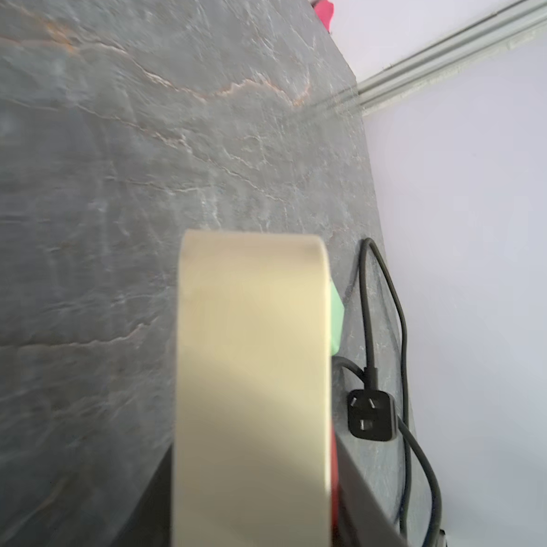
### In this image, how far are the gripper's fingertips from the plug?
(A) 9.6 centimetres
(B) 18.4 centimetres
B

